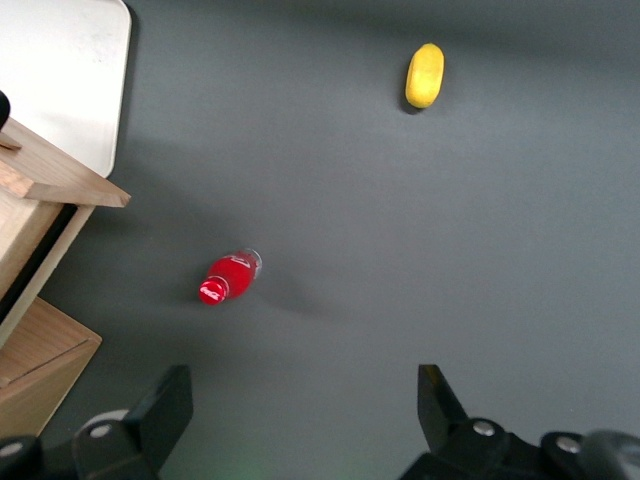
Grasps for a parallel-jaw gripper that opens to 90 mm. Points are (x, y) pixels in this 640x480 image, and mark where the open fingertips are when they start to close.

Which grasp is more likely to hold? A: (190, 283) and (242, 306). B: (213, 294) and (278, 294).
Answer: A

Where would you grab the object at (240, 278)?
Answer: [[209, 265], [241, 299]]

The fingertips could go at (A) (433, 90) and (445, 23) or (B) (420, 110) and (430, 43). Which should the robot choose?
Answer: B

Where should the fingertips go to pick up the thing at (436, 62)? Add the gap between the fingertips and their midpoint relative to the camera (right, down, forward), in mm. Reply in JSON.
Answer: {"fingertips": [[400, 72], [445, 80]], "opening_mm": 63, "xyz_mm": [135, -224, 524]}

